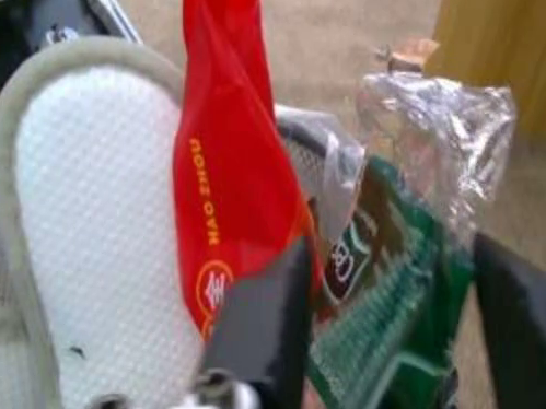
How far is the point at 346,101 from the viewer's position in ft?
3.033

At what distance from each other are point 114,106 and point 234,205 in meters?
0.049

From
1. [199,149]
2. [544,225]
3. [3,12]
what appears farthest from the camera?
[544,225]

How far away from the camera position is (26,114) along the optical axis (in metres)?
0.194

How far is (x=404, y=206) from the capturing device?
13.2 centimetres

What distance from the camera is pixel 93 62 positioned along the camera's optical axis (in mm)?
199

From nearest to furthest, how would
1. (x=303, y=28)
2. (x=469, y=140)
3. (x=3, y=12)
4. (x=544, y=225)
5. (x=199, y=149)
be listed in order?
(x=469, y=140), (x=199, y=149), (x=3, y=12), (x=544, y=225), (x=303, y=28)

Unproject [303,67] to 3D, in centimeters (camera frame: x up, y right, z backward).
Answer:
(18.2, 5.9, -97.3)

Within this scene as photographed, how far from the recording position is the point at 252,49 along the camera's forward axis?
205mm

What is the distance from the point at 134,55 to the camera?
0.668ft

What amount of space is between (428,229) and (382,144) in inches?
0.82

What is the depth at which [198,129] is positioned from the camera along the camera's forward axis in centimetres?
19.5

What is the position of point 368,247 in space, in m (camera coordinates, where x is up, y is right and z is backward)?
(-0.009, 0.026, -0.144)

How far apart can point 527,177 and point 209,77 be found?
0.805 metres

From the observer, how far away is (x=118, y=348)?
206mm

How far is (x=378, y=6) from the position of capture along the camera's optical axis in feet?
3.893

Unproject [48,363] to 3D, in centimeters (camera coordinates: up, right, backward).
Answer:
(-4.5, -8.2, -20.8)

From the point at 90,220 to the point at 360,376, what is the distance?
11.0 centimetres

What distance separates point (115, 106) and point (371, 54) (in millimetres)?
903

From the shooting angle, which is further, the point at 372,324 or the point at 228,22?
the point at 228,22

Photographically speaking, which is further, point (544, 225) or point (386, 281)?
point (544, 225)

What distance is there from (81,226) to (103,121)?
0.029 metres
